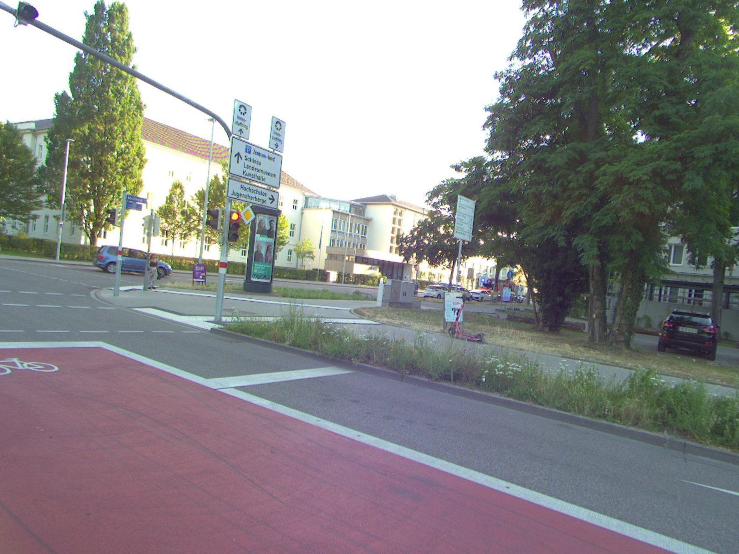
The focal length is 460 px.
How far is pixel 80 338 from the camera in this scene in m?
8.24

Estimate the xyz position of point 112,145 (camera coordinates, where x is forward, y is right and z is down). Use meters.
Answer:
(38.17, -20.82, -10.25)

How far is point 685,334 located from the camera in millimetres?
16014

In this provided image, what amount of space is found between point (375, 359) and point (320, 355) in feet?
3.89

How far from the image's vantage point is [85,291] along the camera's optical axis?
17550mm

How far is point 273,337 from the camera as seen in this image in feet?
33.9

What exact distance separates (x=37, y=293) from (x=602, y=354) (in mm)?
17084

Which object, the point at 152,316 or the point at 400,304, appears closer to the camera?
the point at 152,316

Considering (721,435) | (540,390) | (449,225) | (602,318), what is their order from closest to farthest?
(721,435) < (540,390) < (602,318) < (449,225)

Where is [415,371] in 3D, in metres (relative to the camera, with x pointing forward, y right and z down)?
(8.12, 0.84, 1.64)

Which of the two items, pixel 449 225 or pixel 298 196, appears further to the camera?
pixel 298 196

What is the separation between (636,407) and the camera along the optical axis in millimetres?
6324

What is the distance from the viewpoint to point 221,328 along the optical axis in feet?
38.5

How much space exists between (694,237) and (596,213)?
102 inches

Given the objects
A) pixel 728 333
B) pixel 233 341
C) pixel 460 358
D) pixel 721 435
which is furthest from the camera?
pixel 728 333

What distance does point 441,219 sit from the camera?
3551 cm

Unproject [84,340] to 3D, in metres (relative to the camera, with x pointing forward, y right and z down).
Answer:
(8.18, -4.99, 1.07)

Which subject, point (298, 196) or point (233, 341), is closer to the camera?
point (233, 341)

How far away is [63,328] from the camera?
9023 millimetres

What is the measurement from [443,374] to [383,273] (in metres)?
67.4

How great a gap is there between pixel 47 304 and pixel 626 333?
1738cm

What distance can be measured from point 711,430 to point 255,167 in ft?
38.3

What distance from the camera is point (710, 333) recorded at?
15656mm
